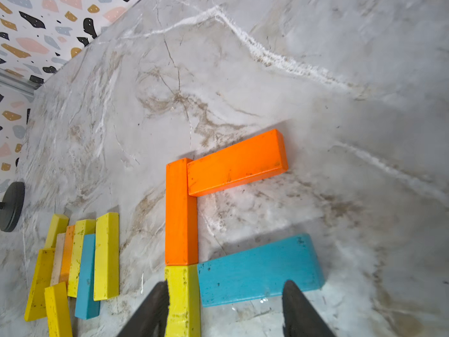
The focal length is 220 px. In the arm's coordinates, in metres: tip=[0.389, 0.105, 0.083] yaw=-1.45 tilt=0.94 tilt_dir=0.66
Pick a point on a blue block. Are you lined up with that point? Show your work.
Blue block: at (250, 275)
Going straight down, the gripper lands at: (273, 278)
Gap right in the image ≈ -0.017 m
Gap up in the image ≈ 0.000 m
Image right, in the arm's axes = (cos(yaw), sin(yaw)) = (cos(-1.45), sin(-1.45)) = (0.121, -0.993)
Image up, in the arm's axes = (-sin(yaw), cos(yaw)) = (0.993, 0.121)
Move = gap right * image right + gap up * image up = -0.017 * (0.121, -0.993) + 0.000 * (0.993, 0.121) = (-0.002, 0.017) m
Target = tip + move = (0.389, 0.105) + (-0.002, 0.017) = (0.387, 0.122) m
Distance to move = sqrt((-0.002)^2 + 0.017^2) = 0.017 m
Lined up (within 0.02 m)? 0.017 < 0.02, so yes
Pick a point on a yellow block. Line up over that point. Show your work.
Yellow block: at (107, 223)
Going straight down, the gripper lands at: (273, 278)
Gap right in the image ≈ -0.212 m
Gap up in the image ≈ 0.039 m
Image right, in the arm's axes = (cos(yaw), sin(yaw)) = (cos(-1.45), sin(-1.45)) = (0.121, -0.993)
Image up, in the arm's axes = (-sin(yaw), cos(yaw)) = (0.993, 0.121)
Move = gap right * image right + gap up * image up = -0.212 * (0.121, -0.993) + 0.039 * (0.993, 0.121) = (0.013, 0.215) m
Target = tip + move = (0.389, 0.105) + (0.013, 0.215) = (0.402, 0.320) m
Distance to move = sqrt(0.013^2 + 0.215^2) = 0.215 m
Lined up already (within 0.02 m)? 0.215 >= 0.02, so no
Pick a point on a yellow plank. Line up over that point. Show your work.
Yellow plank: at (35, 308)
Going straight down, the gripper lands at: (273, 278)
Gap right in the image ≈ -0.365 m
Gap up in the image ≈ -0.069 m
Image right, in the arm's axes = (cos(yaw), sin(yaw)) = (cos(-1.45), sin(-1.45)) = (0.121, -0.993)
Image up, in the arm's axes = (-sin(yaw), cos(yaw)) = (0.993, 0.121)
Move = gap right * image right + gap up * image up = -0.365 * (0.121, -0.993) + (-0.069) * (0.993, 0.121) = (-0.113, 0.354) m
Target = tip + move = (0.389, 0.105) + (-0.113, 0.354) = (0.276, 0.459) m
Distance to move = sqrt((-0.113)^2 + 0.354^2) = 0.372 m
Lined up already (within 0.02 m)? 0.372 >= 0.02, so no
